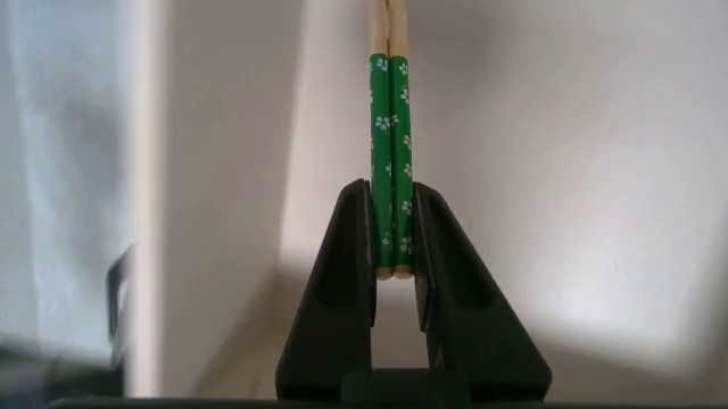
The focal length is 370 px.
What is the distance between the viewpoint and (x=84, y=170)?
2.929 feet

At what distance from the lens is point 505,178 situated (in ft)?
0.857

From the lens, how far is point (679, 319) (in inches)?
9.83

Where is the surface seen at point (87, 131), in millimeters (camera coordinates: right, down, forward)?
(-648, -174, 864)

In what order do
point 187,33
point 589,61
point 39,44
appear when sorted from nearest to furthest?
1. point 187,33
2. point 589,61
3. point 39,44

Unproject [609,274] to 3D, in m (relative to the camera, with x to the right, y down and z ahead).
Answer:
(0.171, 0.048, 0.255)

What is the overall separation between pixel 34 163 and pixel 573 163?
1.192 meters

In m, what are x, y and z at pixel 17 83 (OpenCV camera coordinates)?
(-0.822, -0.290, 0.876)

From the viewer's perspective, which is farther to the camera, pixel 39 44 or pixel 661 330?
pixel 39 44

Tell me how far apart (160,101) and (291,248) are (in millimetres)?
172

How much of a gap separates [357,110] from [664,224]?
222mm

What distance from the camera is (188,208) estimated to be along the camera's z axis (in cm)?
19.9

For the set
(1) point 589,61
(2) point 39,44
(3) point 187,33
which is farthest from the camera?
(2) point 39,44

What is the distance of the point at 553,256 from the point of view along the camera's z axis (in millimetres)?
262

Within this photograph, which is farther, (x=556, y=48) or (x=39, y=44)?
(x=39, y=44)

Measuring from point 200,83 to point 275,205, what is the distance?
0.124 m

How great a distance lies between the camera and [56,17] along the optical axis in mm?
822

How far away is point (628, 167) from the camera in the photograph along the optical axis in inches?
9.50

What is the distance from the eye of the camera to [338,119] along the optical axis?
0.282m

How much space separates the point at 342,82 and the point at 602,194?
197 mm

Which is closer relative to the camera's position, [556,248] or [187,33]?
[187,33]

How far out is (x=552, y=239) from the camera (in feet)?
0.854

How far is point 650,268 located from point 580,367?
0.086 metres
